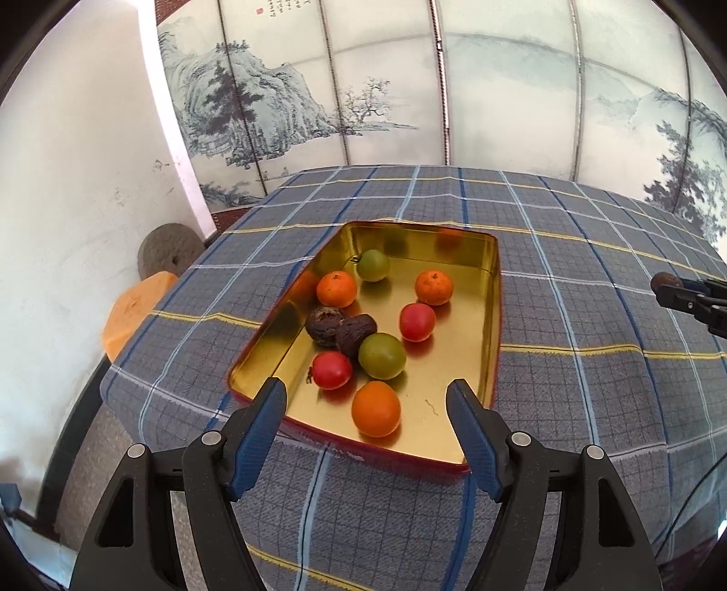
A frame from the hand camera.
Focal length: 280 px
Tell me the distance from the viewpoint to pixel column 254, row 157. Use a full sentence.
Pixel column 254, row 157 has a depth from the camera of 1222 mm.
What's the as-the-crow-flies distance from pixel column 254, row 157 to pixel column 130, row 224? Use a full sentence.
The distance from pixel column 254, row 157 to pixel column 130, row 224 is 788 mm.
Quick one: depth of pixel column 530, row 448? Use a full sentence.
Pixel column 530, row 448 appears at a camera distance of 64 mm.
How far does the camera sit from pixel column 441, row 189? Use a full sentence.
Measured from the camera, pixel column 441, row 189 is 486 mm away.
Can you tell how far pixel column 195, row 404 is from the camera? Use a full sentence.
The camera depth at pixel column 195, row 404 is 217 mm.
